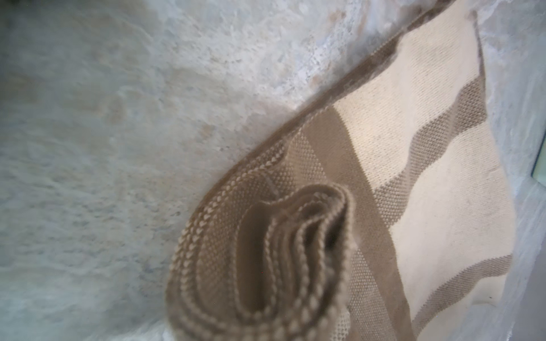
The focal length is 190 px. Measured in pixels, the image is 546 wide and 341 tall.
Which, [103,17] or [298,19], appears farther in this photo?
[298,19]

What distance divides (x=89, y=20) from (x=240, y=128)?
2.38 inches

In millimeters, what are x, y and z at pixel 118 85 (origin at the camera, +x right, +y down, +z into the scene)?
(-54, -31, 69)

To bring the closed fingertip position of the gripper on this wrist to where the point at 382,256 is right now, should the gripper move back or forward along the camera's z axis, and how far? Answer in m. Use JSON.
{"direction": "forward", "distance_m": 0.054}

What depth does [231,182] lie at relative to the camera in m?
0.090

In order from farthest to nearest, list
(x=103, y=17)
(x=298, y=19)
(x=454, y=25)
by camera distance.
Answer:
(x=454, y=25) > (x=298, y=19) > (x=103, y=17)

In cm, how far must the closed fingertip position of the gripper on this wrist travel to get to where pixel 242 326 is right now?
3.9

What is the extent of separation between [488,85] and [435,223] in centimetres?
13.3

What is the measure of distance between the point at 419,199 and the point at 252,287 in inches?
6.54

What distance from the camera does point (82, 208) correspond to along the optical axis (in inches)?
2.78

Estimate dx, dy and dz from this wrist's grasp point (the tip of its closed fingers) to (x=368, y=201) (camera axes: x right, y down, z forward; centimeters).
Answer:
(6.8, -3.5, 3.4)

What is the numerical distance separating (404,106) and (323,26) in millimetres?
79

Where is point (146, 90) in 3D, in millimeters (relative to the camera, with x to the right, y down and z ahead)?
(-46, -31, 73)

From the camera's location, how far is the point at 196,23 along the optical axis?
0.252ft

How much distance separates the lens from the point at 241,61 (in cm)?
8.6

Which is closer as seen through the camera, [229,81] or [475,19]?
[229,81]

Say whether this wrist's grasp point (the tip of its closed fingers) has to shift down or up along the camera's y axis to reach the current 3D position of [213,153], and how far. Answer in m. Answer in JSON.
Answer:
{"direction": "up", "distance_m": 0.060}

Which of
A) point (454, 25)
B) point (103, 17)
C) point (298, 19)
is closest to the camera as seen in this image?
point (103, 17)

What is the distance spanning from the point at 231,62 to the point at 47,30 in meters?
0.059

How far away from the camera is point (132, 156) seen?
7.5cm

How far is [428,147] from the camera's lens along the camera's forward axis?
0.157 m

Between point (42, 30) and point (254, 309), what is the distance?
0.109 metres

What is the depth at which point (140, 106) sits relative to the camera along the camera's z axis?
0.073 metres

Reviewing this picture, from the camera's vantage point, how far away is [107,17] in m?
0.065

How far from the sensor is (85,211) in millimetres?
71

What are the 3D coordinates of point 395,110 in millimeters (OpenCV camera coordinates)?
(87, -42, 130)

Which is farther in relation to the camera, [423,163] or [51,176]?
[423,163]
